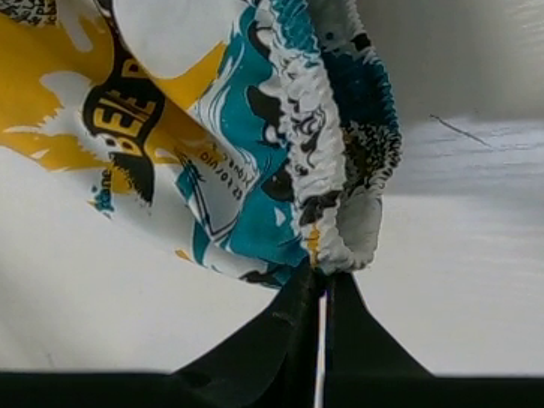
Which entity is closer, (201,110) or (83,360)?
(201,110)

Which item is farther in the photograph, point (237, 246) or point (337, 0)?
point (237, 246)

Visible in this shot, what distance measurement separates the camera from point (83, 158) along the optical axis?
0.562ft

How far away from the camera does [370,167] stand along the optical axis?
0.441 feet

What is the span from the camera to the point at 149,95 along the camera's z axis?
0.543 feet

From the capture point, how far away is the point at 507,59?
13.3 cm

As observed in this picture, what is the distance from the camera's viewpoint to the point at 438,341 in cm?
20.8

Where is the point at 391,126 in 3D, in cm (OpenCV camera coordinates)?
(2.8, -1.8, 13.3)

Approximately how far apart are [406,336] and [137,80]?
0.433 ft

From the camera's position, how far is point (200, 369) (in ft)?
0.27

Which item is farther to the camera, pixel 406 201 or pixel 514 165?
pixel 406 201

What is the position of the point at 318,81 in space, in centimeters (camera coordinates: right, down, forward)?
(0.9, -2.4, 11.6)

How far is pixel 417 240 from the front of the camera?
186 millimetres

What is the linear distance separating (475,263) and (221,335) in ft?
0.56

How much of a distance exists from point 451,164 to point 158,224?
84 millimetres

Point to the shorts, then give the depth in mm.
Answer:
(307,140), 121 mm

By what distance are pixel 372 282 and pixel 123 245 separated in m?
0.15

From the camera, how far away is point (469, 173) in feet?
0.52
